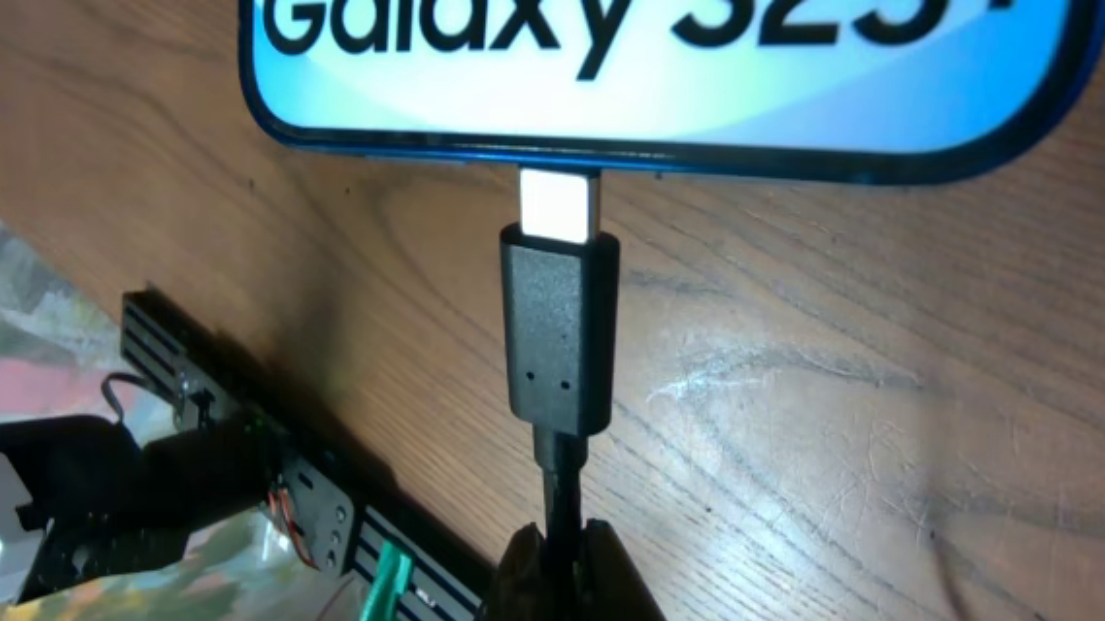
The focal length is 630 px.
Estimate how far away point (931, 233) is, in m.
0.210
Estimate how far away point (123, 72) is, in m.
0.479
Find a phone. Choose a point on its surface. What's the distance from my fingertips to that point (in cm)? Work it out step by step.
Where the fingertips would meet: pixel (544, 577), depth ≈ 9.5 cm
Phone: pixel (847, 90), depth ≈ 5.2 cm
Ahead = object depth - fingertip depth = 5.2 - 9.5 = -4.3 cm
Right of the fingertips ≈ 2.5 cm
Down from the fingertips ≈ -5.6 cm
Distance = √(ahead² + right² + down²) = √((-4.3)² + 2.5² + (-5.6)²) = 7.5 cm
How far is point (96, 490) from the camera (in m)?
0.322
